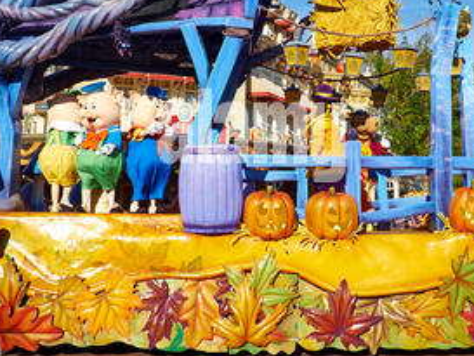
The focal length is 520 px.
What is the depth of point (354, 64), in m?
6.840
